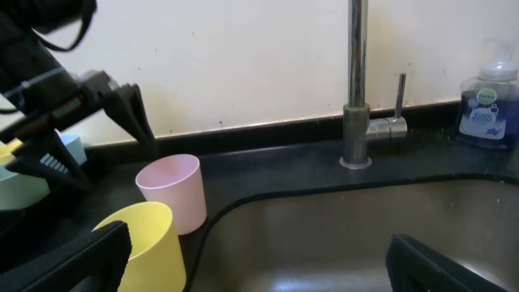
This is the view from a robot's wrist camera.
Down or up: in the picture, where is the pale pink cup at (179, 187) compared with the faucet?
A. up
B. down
B.
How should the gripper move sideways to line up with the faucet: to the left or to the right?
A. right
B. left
A.
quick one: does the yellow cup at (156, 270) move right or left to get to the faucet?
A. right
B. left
A.
